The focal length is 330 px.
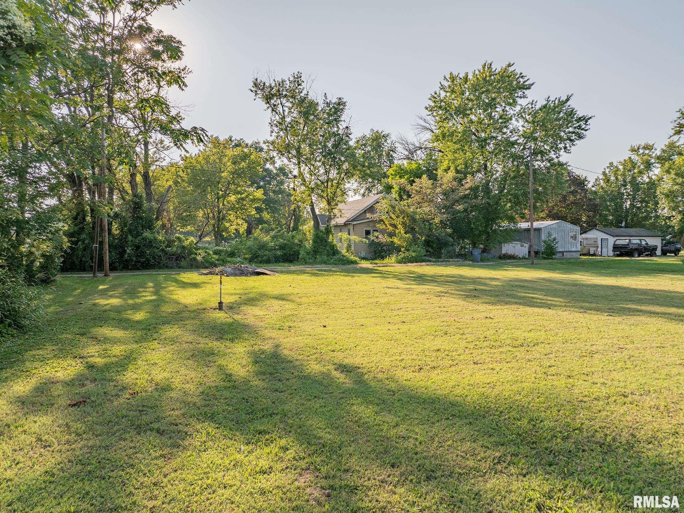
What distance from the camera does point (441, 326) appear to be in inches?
225

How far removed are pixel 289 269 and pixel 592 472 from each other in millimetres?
15450

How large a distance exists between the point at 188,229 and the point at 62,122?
33.4m

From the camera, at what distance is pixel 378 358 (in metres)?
4.16

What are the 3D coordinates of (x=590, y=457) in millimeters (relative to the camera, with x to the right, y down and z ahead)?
(1718, 1391, 2312)

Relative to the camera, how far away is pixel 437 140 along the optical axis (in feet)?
97.3

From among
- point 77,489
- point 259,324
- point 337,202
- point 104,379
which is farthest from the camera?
point 337,202

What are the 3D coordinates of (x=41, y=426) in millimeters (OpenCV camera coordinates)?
(-2365, 1337, 2636)

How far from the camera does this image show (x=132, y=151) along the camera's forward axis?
7822 mm

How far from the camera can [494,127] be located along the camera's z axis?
2651 cm

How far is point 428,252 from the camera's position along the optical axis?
77.8ft

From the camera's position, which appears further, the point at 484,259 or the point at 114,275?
the point at 484,259

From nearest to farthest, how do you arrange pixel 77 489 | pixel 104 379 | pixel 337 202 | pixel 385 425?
pixel 77 489 < pixel 385 425 < pixel 104 379 < pixel 337 202

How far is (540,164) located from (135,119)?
28.5 m

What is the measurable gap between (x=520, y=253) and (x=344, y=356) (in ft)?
99.0

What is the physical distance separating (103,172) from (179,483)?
1416cm

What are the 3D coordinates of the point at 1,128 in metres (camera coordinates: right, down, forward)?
(-3.54, -1.33, 3.49)

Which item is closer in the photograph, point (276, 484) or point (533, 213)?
point (276, 484)

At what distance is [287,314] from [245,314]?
859mm

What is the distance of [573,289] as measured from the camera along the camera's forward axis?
1004 cm

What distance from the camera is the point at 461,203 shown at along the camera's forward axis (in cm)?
2417

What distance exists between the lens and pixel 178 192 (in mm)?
31710

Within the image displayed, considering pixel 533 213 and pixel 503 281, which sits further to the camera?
pixel 533 213
